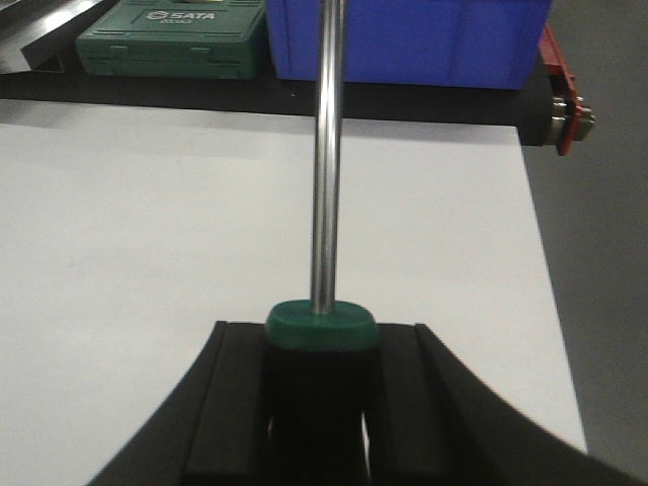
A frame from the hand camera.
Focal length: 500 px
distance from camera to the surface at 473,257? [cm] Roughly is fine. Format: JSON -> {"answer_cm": 62}
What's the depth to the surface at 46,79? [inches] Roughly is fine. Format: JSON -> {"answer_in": 39}
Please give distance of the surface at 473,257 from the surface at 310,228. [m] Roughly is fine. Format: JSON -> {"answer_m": 0.21}
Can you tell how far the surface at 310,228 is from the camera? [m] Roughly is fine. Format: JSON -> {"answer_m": 0.68}
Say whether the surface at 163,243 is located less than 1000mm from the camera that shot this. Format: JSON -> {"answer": true}
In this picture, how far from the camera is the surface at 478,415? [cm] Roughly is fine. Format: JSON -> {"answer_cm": 8}
